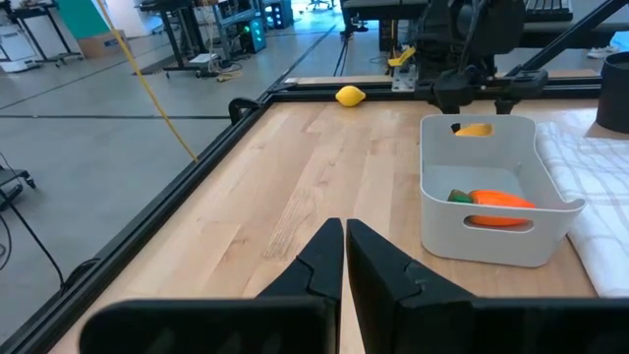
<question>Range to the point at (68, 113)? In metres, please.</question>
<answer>3.93 m.</answer>
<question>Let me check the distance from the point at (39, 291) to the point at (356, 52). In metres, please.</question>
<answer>3.88 m.</answer>
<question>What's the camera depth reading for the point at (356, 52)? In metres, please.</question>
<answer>4.14 m.</answer>
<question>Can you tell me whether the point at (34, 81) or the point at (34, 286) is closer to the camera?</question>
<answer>The point at (34, 286).</answer>
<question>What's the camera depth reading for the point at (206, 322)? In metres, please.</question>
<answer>0.04 m.</answer>
